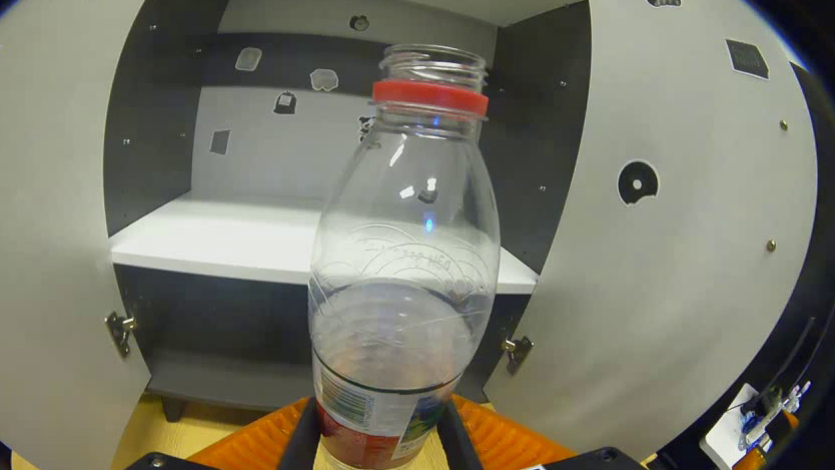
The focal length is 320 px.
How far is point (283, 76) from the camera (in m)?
0.44
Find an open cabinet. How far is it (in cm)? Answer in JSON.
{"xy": [271, 233], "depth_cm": 34.8}
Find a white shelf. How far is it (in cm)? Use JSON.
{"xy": [217, 239], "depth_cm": 30.7}
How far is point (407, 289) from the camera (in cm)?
7.9
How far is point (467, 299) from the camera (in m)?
0.08
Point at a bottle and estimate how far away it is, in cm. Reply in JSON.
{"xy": [404, 284], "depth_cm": 7.9}
